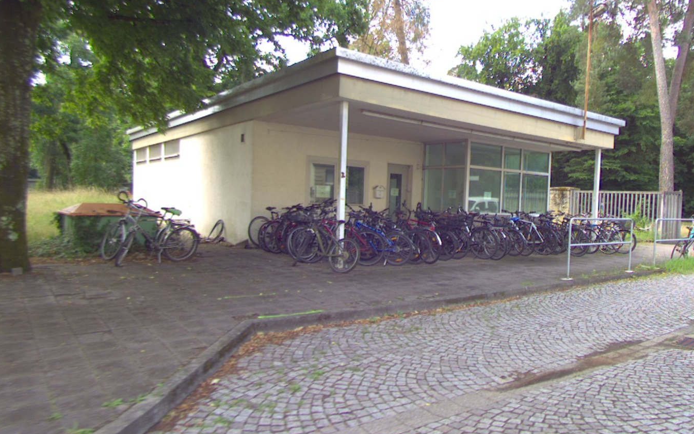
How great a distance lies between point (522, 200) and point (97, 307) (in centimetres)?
1235

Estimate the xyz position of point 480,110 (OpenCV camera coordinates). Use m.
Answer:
(2.96, -2.27, 11.11)

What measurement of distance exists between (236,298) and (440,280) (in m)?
3.48

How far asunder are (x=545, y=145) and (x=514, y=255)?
4.53 metres

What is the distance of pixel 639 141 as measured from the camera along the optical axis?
44.4 m

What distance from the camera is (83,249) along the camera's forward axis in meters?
9.87

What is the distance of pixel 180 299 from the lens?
6569 mm

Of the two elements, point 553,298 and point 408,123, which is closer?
point 553,298

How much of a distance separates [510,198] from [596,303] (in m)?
7.36

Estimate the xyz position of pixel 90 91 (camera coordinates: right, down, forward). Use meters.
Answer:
(-6.94, -3.29, 14.70)

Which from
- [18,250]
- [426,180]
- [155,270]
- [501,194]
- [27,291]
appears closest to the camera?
[27,291]

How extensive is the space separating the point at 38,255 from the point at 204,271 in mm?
3181

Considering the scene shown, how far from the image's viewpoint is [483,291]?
7936 millimetres

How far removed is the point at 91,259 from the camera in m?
9.38

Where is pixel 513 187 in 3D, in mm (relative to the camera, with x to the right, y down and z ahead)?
(5014, -856, 14984)

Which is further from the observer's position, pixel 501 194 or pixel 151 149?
pixel 151 149

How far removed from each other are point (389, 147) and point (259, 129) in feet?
13.0

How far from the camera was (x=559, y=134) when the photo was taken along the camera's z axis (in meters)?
12.8

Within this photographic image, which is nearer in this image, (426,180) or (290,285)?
(290,285)

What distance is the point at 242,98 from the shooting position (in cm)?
1268

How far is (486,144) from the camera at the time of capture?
49.0 ft

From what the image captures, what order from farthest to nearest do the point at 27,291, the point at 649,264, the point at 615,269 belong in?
1. the point at 649,264
2. the point at 615,269
3. the point at 27,291

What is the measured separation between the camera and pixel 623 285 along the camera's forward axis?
9357 millimetres
